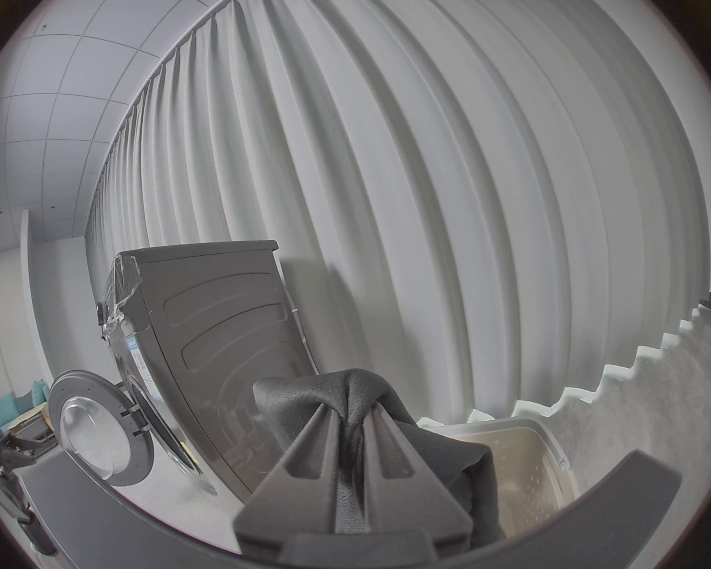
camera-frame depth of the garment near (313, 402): 8.4cm.
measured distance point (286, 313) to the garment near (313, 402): 50.9cm.
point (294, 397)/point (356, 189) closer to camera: Point (294, 397).
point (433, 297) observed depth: 62.6cm.
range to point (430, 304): 63.6cm.
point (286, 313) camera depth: 56.1cm.
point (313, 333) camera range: 71.4cm.
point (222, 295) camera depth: 38.1cm.
